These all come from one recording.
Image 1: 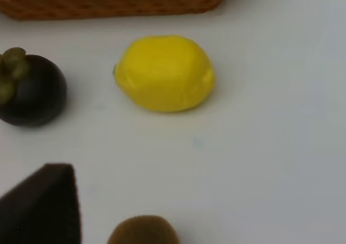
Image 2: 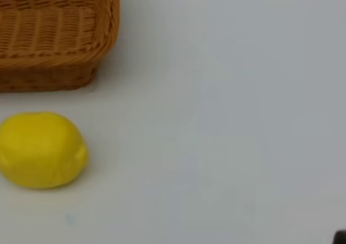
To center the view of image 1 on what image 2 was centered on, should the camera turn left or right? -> right
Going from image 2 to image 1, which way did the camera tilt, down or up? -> down
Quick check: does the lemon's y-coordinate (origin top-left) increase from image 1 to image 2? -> yes
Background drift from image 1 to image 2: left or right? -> left
